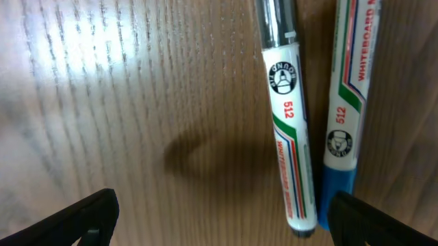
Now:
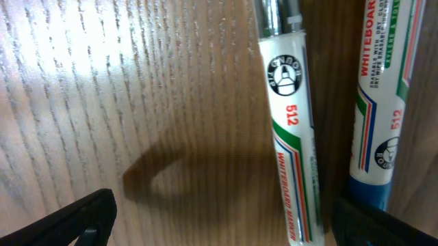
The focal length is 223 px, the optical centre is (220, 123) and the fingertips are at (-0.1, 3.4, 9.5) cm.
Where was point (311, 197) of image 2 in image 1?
[305, 180]
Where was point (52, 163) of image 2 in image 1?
[88, 151]
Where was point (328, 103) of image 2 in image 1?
[318, 99]
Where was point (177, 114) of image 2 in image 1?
[194, 110]
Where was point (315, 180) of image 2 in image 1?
[309, 165]
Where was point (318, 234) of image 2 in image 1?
[311, 212]
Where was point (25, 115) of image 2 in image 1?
[69, 110]
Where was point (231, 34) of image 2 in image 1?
[240, 45]
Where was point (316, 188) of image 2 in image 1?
[309, 171]
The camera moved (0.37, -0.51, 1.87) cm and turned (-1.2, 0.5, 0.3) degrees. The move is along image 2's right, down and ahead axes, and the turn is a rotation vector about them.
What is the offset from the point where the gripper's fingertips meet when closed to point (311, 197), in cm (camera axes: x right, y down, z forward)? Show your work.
In image 1: (305, 180)
Lens distortion: small
Without the rotation = (305, 180) rotated by (1.2, -0.5, -0.3) degrees = (303, 174)
Shift in y = 174 - 197 = -23 px
Pixels from centre = 174 - 123 = 51 px
Depth = (focal length * move down - pixels from centre * move ahead) / shift = (223 * (-0.51) - 51 * 1.87) / (-23) = (-113.73 - 95.37) / (-23) = -209.1 / (-23) = 9.1 cm
Right of the camera = (x - centre x) * depth / focal length = (311 - 220) * 9.1 / 223 = 3.7 cm
Down from the camera = (y - centre y) * depth / focal length = (197 - 123) * 9.1 / 223 = 3.0 cm
Offset = (right, down, depth) - fingertips = (3.7, 3.0, 9.1) - (-0.1, 3.4, 9.5) = (3.8, -0.4, -0.4) cm
If I closed now, would that point be between the fingertips? maybe
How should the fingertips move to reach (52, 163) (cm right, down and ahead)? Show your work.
In image 1: (88, 151)
Lens distortion: small
Without the rotation = (88, 151) rotated by (1.2, -0.5, -0.3) degrees = (86, 147)
Shift in x = 86 - 52 = 34 px
Pixels from centre = 86 - 220 = -134 px
Depth = (focal length * move right - pixels from centre * move ahead) / shift = (223 * 0.37 - (-134) * 1.87) / 34 = (82.51 - (-250.58)) / 34 = 333.09 / 34 = 9.8 cm
Right of the camera = (x - centre x) * depth / focal length = (52 - 220) * 9.8 / 223 = -7.4 cm
Down from the camera = (y - centre y) * depth / focal length = (163 - 123) * 9.8 / 223 = 1.8 cm
Offset = (right, down, depth) - fingertips = (-7.4, 1.8, 9.8) - (-0.1, 3.4, 9.5) = (-7.3, -1.6, 0.3) cm
If I closed now, would that point be between the fingertips? no
